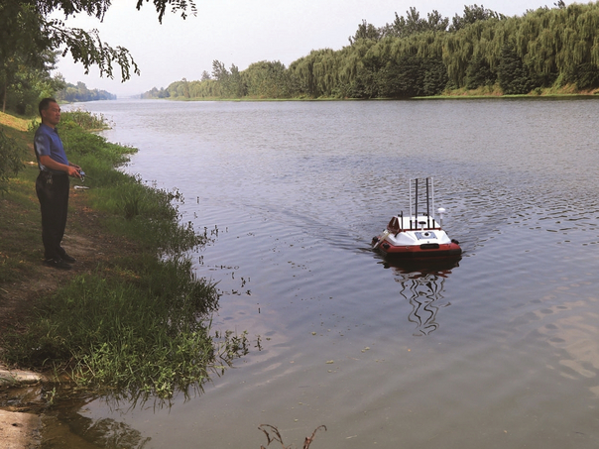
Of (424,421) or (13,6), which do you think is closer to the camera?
(424,421)

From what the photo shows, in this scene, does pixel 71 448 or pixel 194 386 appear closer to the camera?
pixel 71 448

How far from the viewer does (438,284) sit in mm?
12477

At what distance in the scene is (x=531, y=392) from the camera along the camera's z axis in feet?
25.1

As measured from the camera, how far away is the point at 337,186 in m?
25.2

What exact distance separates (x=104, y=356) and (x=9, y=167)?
6.40 m

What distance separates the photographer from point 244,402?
7.42m

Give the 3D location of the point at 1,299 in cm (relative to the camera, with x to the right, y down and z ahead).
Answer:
(-441, 112, 903)

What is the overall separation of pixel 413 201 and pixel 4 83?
107 feet

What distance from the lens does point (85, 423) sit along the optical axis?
21.8 ft

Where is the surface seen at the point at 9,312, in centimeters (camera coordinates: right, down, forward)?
(-415, 126, 871)

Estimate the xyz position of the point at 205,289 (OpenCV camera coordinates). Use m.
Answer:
(-1.70, 1.19, 11.07)

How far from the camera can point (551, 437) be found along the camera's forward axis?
665cm

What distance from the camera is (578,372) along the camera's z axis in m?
8.18

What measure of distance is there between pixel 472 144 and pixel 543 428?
32.3 meters

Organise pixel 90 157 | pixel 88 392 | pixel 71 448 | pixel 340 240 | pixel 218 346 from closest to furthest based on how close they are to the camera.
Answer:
pixel 71 448
pixel 88 392
pixel 218 346
pixel 340 240
pixel 90 157

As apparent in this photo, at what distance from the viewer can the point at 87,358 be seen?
7714 millimetres

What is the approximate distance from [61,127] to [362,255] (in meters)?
30.3

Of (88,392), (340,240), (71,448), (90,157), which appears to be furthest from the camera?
(90,157)

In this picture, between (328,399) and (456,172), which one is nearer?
(328,399)

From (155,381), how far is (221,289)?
4.42 metres

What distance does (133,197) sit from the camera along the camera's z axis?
17934 mm

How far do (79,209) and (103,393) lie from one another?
10.3 meters
